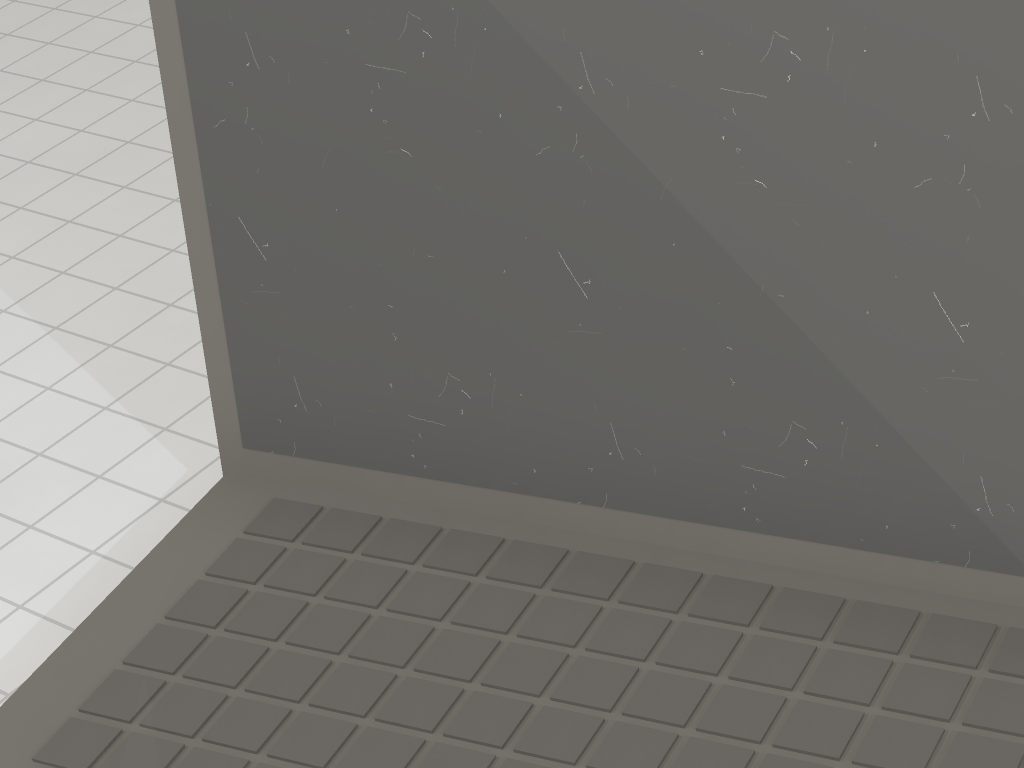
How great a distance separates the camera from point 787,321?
1.810 feet

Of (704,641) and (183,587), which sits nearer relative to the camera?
(704,641)

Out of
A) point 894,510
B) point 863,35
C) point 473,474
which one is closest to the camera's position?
point 863,35

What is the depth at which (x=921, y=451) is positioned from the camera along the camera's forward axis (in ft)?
1.798

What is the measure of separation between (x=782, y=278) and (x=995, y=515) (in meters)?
0.074

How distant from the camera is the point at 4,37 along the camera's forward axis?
100.7cm

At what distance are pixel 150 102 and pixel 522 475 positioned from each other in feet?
1.213

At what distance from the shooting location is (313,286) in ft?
2.029

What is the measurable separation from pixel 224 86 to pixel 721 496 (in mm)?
167

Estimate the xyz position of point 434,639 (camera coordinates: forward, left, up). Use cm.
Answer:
(58.0, 1.9, -6.4)

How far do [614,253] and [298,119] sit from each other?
9.3 cm

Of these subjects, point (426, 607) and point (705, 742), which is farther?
point (426, 607)

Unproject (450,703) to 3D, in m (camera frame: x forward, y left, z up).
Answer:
(0.556, 0.015, -0.076)

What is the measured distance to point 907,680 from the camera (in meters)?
0.536

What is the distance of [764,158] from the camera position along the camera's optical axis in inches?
21.15

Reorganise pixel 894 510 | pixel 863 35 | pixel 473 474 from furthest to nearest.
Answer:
1. pixel 473 474
2. pixel 894 510
3. pixel 863 35

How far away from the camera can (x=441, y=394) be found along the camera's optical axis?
61.2 centimetres

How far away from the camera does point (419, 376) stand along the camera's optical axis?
0.613 meters

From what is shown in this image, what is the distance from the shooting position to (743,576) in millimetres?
580

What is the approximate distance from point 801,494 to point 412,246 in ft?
0.387

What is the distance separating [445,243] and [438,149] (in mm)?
25

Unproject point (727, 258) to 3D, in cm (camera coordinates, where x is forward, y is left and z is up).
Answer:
(55.3, -5.1, 3.0)

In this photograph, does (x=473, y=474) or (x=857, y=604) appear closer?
(x=857, y=604)
